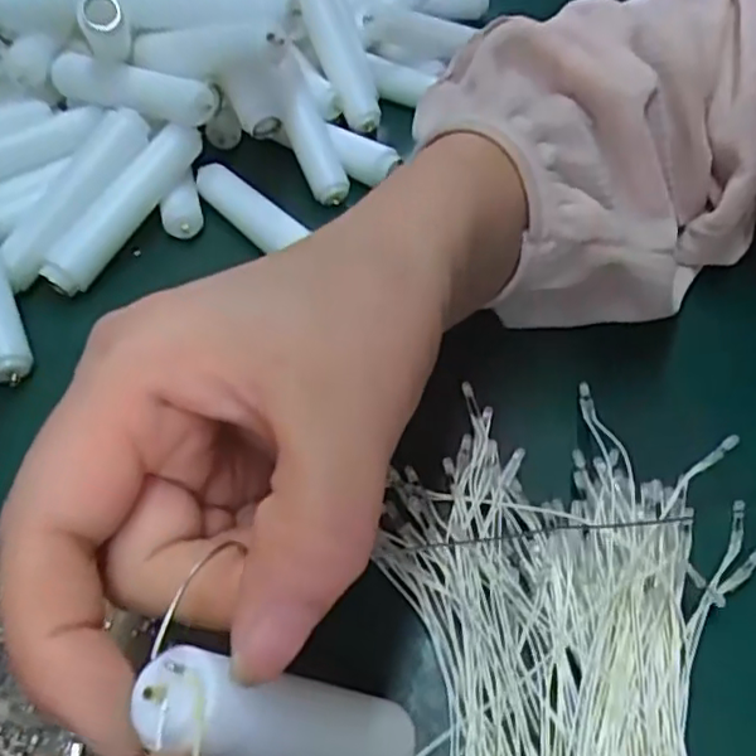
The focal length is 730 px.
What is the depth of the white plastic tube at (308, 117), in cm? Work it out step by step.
Endpoints: (280, 63), (337, 204)
True span ≈ 7.0 cm
Span in pixels = sqrt((337 - 280)^2 + (204 - 63)^2) = 152 px
Depth = focal length * true span / span in pixels = 730 * 7.0 / 152 = 33.6 cm
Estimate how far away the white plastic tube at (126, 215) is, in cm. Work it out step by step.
Endpoints: (197, 129), (54, 284)
True span ≈ 9.0 cm
Span in pixels = sqrt((197 - 54)^2 + (284 - 129)^2) = 211 px
Depth = focal length * true span / span in pixels = 730 * 9.0 / 211 = 31.1 cm
